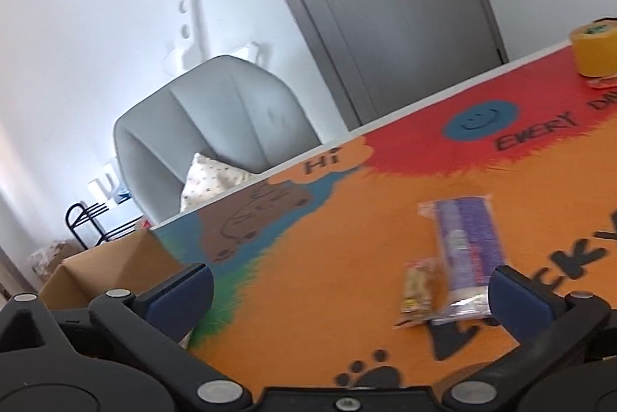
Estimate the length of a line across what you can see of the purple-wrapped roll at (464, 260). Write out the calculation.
Actual span: about 4.3 cm
Edges: (442, 260), (504, 261)
Span in the image = sqrt((504 - 442)^2 + (261 - 260)^2) = 62 px
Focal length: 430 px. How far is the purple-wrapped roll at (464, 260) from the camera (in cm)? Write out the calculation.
Depth = focal length * actual span / span in the image = 430 * 4.3 / 62 = 29.8 cm
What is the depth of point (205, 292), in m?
0.122
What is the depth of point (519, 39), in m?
1.746
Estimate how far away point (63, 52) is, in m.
1.855
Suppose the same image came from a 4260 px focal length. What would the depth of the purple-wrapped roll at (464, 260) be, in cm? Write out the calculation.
Depth = focal length * actual span / span in the image = 4260 * 4.3 / 62 = 295.5 cm
